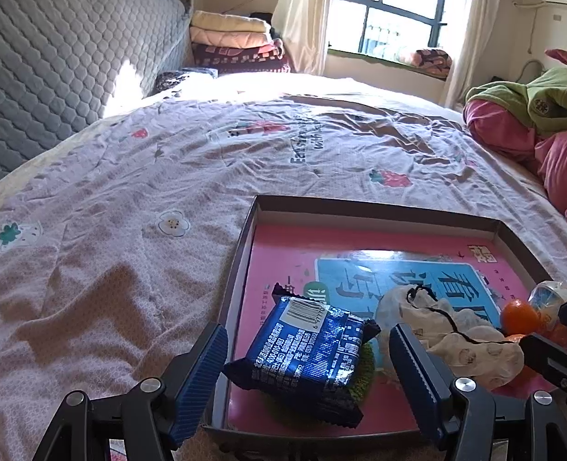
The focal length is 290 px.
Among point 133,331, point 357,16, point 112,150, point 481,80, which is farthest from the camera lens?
point 357,16

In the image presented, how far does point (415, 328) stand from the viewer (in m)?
0.134

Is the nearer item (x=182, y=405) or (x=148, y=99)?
(x=182, y=405)

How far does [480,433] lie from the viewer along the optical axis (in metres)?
0.044

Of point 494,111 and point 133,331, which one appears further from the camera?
point 494,111

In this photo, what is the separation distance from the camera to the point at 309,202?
0.959ft

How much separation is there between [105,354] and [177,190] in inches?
8.33

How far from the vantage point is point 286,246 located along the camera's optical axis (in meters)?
0.266

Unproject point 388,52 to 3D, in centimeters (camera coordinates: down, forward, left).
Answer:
(-222.5, 283.3, -121.6)

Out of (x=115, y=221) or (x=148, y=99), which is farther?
(x=148, y=99)

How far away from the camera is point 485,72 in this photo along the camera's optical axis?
216.8 centimetres

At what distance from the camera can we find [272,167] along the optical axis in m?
0.404

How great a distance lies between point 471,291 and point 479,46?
10.306ft

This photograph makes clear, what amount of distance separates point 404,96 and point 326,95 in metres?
0.587

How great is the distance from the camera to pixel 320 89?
1.021m

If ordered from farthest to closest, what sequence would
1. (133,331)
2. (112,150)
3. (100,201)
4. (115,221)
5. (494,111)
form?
(494,111) > (112,150) > (100,201) > (115,221) > (133,331)

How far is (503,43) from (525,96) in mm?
2618

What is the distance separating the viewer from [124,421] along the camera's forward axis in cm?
5.3

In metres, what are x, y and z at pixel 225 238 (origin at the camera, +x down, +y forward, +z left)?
(0.007, 0.271, 0.056)

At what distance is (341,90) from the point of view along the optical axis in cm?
110.2

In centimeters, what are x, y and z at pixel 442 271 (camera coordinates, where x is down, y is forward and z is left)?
(3.8, 24.4, -15.4)

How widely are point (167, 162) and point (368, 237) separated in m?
0.296

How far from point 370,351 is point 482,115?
3.246 ft
